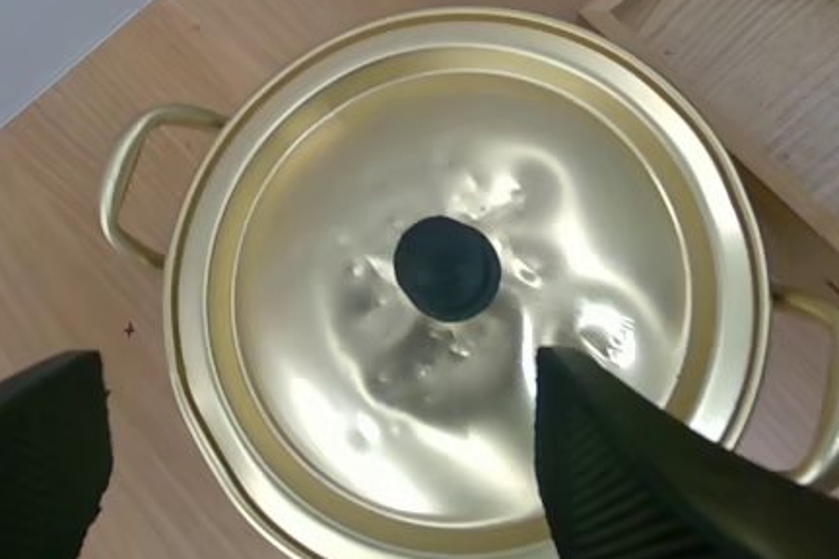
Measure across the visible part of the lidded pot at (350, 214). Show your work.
Real size ≈ 16.9 cm
Edge pixels: (185, 420), (746, 196)
Apparent size = √((746 - 185)² + (420 - 196)²) = 604 px
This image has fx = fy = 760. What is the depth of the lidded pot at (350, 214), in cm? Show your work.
Depth = focal length · real size / apparent size = 760 · 16.9 / 604 = 21.3 cm
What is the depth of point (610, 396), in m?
0.093
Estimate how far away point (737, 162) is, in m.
0.262
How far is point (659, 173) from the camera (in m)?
0.215
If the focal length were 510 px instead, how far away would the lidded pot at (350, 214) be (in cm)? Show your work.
Depth = focal length · real size / apparent size = 510 · 16.9 / 604 = 14.3 cm
